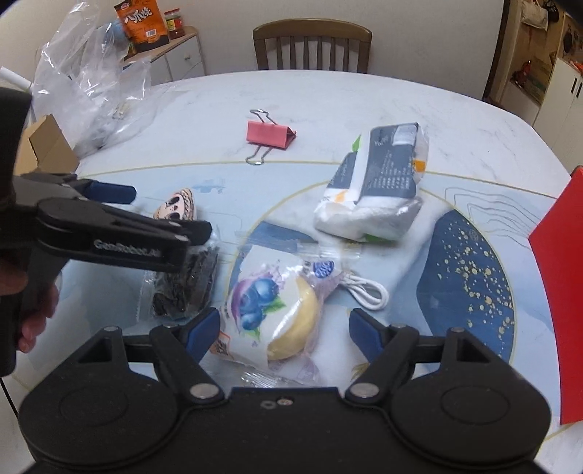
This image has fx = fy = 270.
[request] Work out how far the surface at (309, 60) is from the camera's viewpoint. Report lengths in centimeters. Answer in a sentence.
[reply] The distance from the camera to the surface at (309, 60) is 90.0 cm.
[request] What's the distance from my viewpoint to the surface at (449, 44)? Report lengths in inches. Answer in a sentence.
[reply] The surface at (449, 44) sits 28.0 in from the camera.
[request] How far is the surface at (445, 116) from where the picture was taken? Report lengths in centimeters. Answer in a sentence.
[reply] The camera sees the surface at (445, 116) at a depth of 34.0 cm.
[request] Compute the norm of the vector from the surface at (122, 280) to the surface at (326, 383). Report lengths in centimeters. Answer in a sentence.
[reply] The Euclidean distance from the surface at (122, 280) to the surface at (326, 383) measures 18.6 cm.
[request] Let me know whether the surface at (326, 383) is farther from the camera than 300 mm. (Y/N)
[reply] N.
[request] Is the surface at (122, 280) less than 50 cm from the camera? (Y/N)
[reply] Y.
